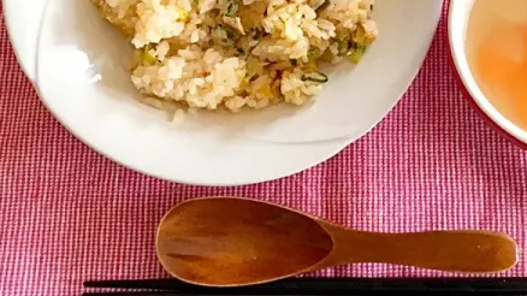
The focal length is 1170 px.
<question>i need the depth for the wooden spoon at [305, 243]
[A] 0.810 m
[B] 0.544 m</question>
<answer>B</answer>
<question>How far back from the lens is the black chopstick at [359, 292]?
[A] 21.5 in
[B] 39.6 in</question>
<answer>A</answer>
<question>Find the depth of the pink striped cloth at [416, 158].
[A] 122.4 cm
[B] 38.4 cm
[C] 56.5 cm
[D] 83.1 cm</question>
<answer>C</answer>
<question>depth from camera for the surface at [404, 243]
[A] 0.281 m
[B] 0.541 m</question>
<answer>B</answer>
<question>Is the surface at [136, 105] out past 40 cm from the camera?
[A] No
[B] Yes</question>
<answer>B</answer>
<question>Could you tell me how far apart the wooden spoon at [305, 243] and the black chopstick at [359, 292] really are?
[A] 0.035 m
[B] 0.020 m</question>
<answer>A</answer>
